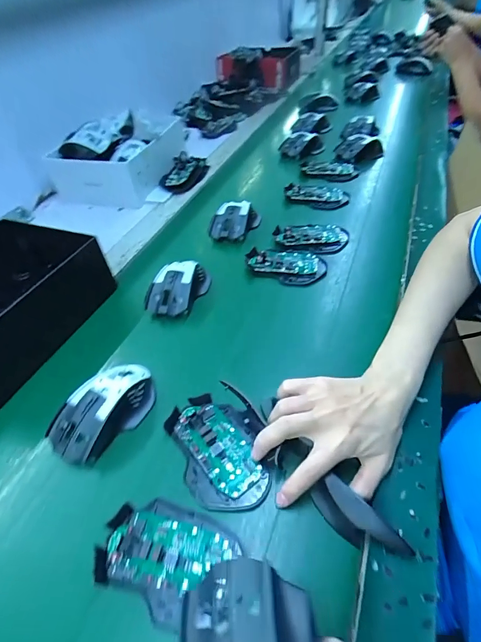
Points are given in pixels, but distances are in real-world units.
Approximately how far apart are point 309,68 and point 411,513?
4.704 feet

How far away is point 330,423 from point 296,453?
5.3 cm

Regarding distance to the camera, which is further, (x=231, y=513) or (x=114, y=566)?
(x=231, y=513)

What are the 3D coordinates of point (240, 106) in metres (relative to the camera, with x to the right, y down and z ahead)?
(-0.001, -0.592, 0.979)

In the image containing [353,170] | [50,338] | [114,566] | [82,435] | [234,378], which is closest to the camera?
[114,566]

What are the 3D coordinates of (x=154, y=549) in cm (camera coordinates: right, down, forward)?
(-6.8, 17.8, 27.8)

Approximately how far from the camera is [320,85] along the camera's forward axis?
4.399 feet

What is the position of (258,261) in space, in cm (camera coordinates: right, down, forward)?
(2.6, -8.6, 50.9)

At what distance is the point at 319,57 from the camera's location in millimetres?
1324

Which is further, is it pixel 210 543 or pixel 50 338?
pixel 50 338

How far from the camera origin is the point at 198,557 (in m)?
0.27

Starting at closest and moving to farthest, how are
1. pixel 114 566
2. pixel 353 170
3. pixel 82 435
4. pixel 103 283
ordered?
pixel 114 566, pixel 82 435, pixel 103 283, pixel 353 170

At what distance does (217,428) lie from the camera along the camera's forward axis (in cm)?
34.7

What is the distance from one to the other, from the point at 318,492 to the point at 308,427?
0.176ft

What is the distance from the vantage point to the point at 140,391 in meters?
0.37

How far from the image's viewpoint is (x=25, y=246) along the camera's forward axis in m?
0.53

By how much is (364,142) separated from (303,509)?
71.5 cm

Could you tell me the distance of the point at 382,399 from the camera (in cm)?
32.1

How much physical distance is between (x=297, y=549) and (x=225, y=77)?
1.29 meters

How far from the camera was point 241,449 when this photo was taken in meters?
0.33

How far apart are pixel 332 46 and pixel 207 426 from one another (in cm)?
163.4

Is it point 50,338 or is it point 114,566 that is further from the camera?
point 50,338

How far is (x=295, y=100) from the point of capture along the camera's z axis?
1.12 metres
